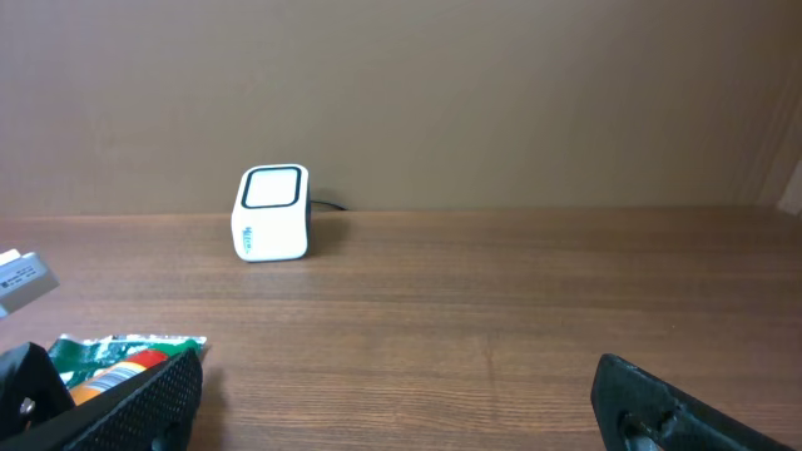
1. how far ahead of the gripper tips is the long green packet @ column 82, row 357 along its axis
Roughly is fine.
0.20 m ahead.
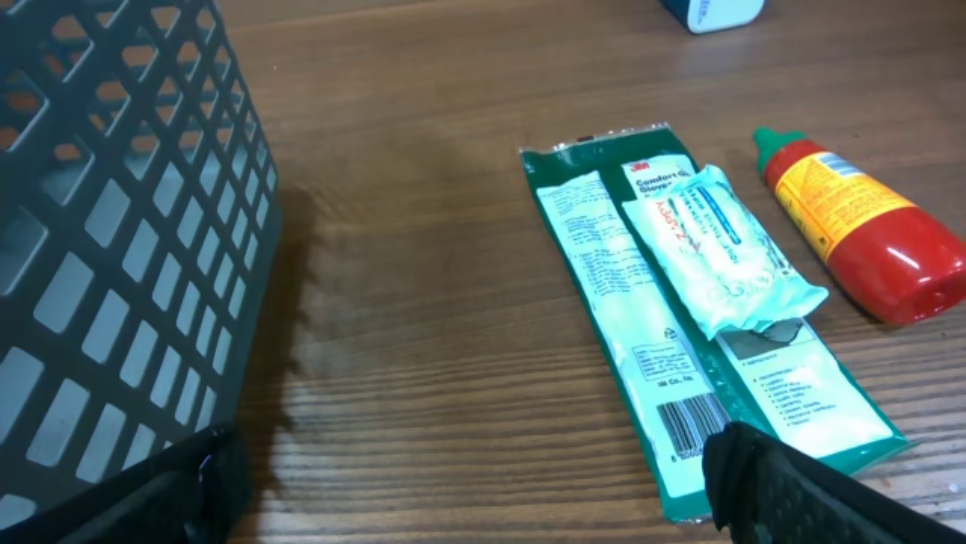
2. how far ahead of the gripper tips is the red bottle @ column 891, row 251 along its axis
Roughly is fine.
0.19 m ahead.
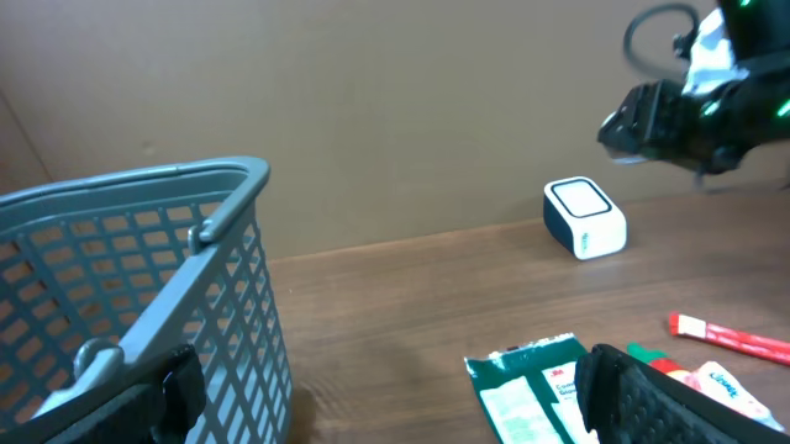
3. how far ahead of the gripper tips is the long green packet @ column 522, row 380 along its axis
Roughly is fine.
0.24 m ahead.
